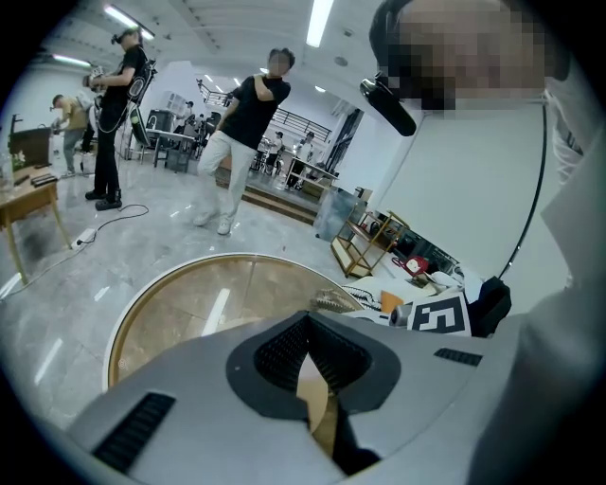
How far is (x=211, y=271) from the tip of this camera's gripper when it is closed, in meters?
0.336

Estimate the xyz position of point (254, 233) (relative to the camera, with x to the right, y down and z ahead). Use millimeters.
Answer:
(-529, -74, 1487)

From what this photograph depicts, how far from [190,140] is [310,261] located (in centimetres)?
343.1

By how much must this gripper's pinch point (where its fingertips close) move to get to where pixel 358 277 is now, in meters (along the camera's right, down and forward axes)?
(0.610, 0.362, 1.423)

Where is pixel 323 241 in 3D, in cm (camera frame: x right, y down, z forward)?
(29.7, 1.1, 213.7)

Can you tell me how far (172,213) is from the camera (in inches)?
44.15

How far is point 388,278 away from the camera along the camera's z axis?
4.305 feet

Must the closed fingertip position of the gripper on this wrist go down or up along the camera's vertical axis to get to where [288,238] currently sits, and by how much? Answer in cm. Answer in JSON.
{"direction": "up", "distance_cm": 7.9}

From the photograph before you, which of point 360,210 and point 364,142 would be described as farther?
point 364,142

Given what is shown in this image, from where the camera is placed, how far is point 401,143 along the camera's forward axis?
5.225 ft

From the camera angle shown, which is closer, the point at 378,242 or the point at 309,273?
the point at 309,273

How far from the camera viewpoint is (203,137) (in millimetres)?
2597

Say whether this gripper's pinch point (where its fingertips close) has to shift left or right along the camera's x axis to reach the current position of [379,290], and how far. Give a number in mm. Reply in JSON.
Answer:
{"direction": "right", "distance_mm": 515}

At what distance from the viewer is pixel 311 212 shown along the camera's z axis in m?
2.924

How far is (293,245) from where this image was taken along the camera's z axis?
1.605 m

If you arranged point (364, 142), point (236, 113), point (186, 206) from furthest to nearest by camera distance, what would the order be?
point (364, 142)
point (186, 206)
point (236, 113)

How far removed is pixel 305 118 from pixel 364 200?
530.1 centimetres

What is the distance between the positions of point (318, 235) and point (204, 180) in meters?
1.623

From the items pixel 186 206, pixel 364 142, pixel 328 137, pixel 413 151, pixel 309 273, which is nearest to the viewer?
pixel 309 273

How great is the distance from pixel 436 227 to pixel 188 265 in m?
1.808

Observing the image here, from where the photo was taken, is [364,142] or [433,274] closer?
[433,274]

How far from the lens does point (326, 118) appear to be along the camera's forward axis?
4.864 meters

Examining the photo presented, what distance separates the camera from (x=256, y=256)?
0.436 m

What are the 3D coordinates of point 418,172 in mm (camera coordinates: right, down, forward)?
(1452, -858, 1433)

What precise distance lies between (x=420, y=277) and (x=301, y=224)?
1890 mm

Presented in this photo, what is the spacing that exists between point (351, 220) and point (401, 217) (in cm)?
69.5

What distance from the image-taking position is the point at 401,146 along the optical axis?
161.0 cm
